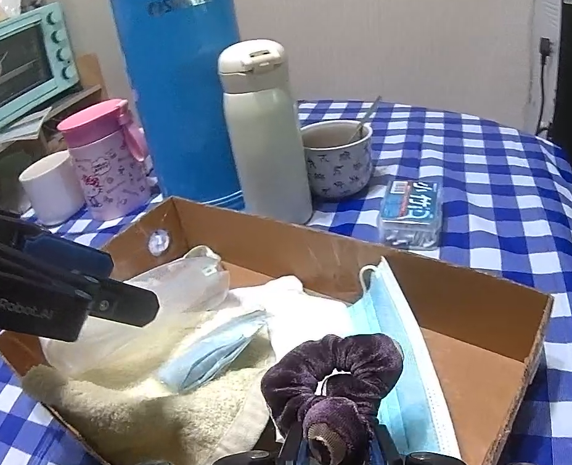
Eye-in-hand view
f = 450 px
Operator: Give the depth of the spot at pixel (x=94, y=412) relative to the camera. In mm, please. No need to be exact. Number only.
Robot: 220
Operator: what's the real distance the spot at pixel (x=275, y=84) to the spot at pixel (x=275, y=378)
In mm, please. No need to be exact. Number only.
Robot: 301
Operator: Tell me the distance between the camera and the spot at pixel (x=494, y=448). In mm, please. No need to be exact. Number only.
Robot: 168
